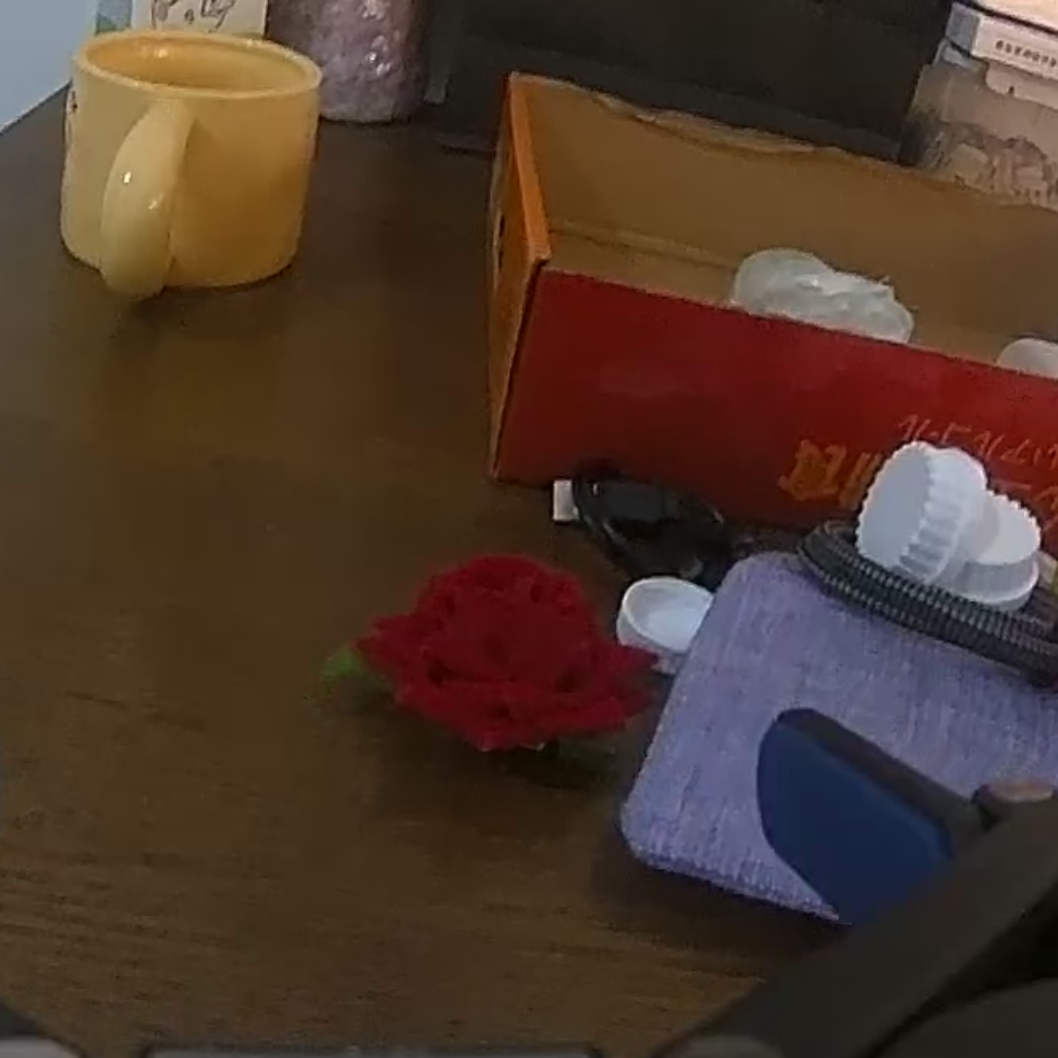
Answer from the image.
[request] Is the yellow mug narrow enough to be grasped by fingers that can open only to 7cm?
[reply] no
[request] To be horizontally centred in the wrist-camera photo, does the yellow mug need to move right or left?
[reply] right
